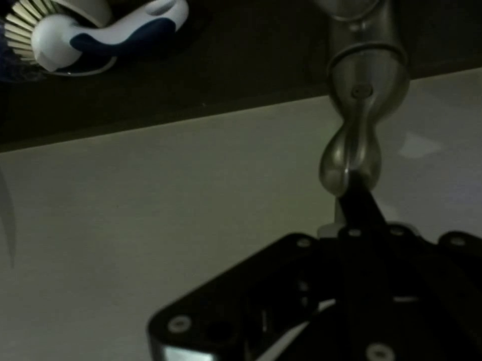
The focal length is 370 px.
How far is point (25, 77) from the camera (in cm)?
36.7
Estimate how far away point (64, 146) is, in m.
0.42
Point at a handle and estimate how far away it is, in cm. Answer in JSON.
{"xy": [157, 19], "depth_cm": 32.2}
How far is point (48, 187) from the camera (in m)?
0.42
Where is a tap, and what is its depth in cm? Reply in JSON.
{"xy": [367, 75], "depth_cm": 20.8}
